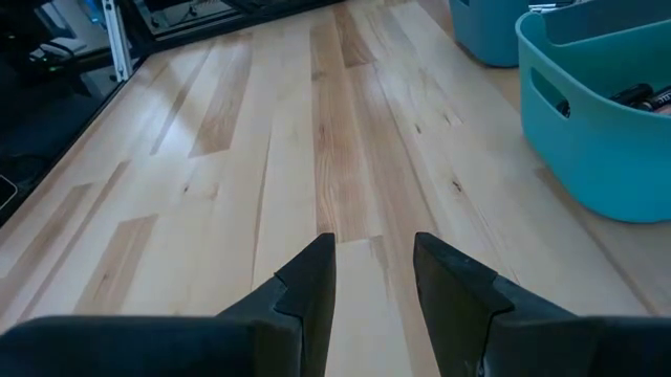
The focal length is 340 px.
In the gripper's camera frame: up or down to point at the blue bin at (x=602, y=147)? up
is the blue bin at (x=602, y=147) on the gripper's right side yes
How far is it, along the gripper's heading, from the fingertips to the blue bin at (x=602, y=147) in centimeters? Just the number. 6
